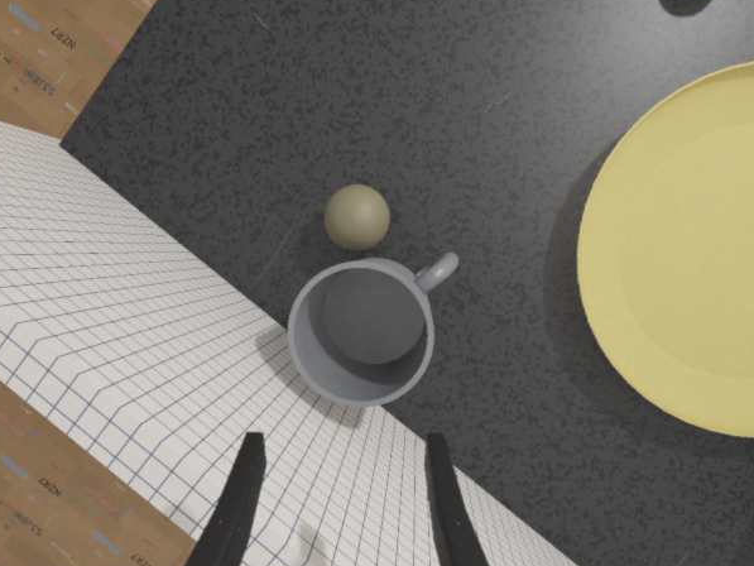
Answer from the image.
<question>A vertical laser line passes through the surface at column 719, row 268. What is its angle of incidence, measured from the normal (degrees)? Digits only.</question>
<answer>0</answer>
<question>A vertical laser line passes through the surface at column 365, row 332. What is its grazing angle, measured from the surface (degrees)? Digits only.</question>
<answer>90</answer>
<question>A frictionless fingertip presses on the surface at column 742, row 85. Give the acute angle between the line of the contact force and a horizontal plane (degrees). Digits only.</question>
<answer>57</answer>
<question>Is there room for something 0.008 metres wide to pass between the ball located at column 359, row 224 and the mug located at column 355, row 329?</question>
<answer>nope</answer>
